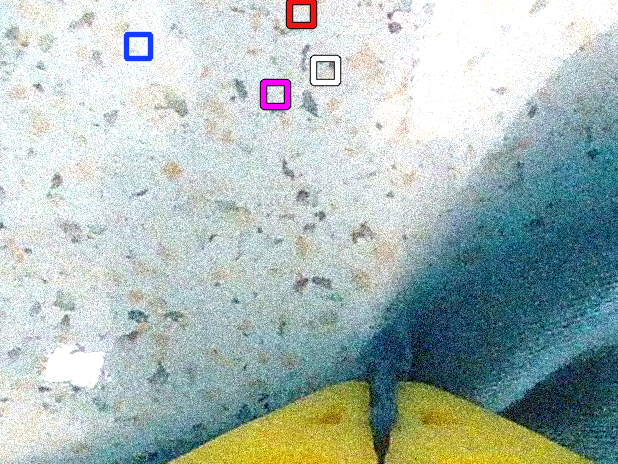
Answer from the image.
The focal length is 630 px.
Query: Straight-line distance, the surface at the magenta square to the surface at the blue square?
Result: 0.7 inches.
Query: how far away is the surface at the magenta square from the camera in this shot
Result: 3.2 inches.
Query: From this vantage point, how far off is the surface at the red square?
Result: 3.1 inches.
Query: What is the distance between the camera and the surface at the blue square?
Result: 3.1 inches.
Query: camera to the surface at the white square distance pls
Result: 3.2 inches.
